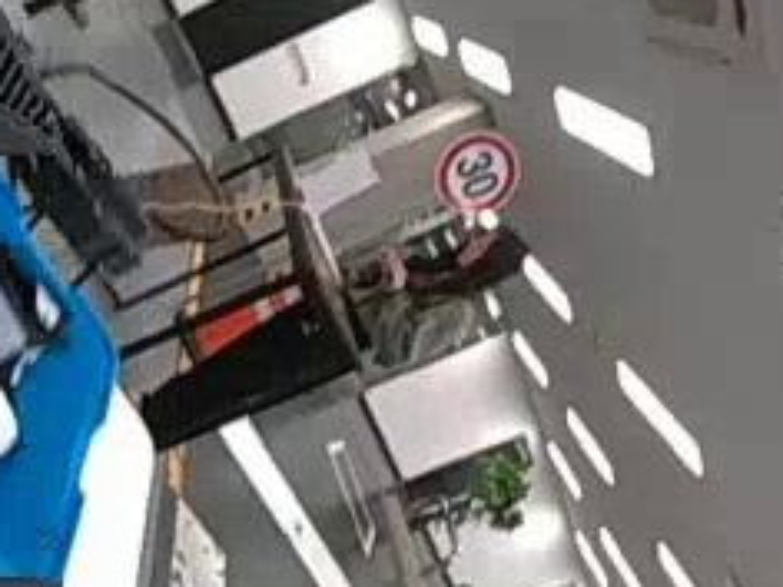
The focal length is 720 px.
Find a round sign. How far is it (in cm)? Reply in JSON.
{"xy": [479, 167], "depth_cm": 387.9}
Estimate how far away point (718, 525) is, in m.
4.796
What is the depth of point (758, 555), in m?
4.390
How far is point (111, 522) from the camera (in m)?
0.721
